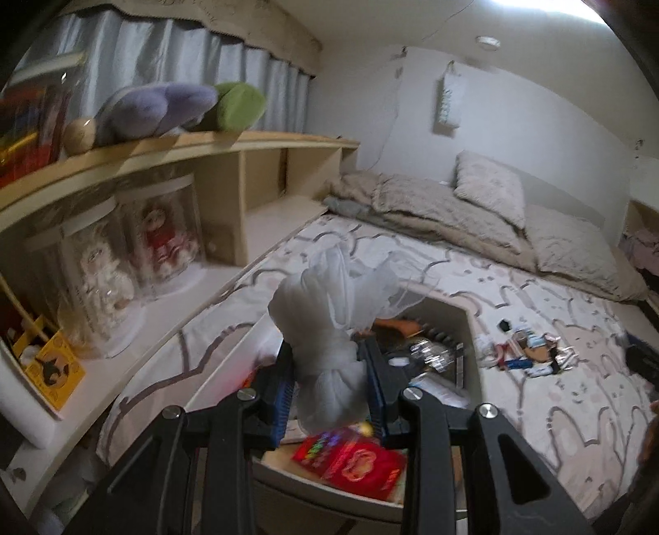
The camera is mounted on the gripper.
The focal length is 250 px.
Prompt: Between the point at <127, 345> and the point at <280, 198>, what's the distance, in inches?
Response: 35.6

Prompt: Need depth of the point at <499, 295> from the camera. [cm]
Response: 63.9

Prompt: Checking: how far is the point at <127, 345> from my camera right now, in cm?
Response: 29.6

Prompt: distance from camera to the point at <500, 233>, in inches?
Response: 34.0

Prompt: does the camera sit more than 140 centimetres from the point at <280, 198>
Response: No

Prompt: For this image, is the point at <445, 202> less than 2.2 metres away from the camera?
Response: Yes

